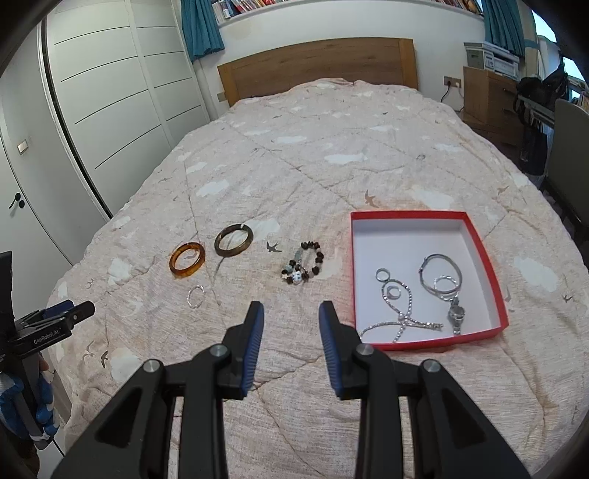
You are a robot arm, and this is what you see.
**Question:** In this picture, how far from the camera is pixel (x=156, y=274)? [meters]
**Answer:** Around 0.387 m.

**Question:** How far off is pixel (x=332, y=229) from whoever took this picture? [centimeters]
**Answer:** Around 37.1 cm.

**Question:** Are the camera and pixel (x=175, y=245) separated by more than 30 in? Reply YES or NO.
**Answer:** NO.

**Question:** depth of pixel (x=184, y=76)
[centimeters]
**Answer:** Around 134.8 cm.

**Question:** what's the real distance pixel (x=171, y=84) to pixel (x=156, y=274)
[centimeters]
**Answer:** Around 169.0 cm.

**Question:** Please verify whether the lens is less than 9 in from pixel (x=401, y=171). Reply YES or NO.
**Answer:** NO.

